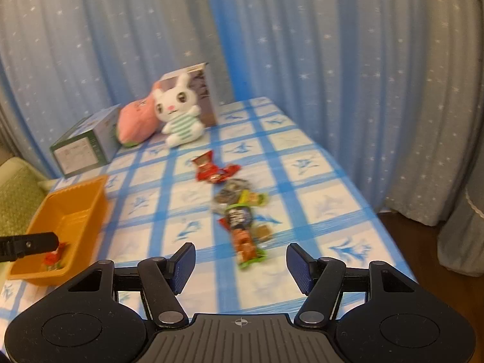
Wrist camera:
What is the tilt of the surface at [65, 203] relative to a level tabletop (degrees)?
75°

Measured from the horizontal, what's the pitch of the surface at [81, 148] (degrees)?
87°

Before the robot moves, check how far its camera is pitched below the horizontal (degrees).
37°

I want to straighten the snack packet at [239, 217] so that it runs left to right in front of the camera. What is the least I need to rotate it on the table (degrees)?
77°

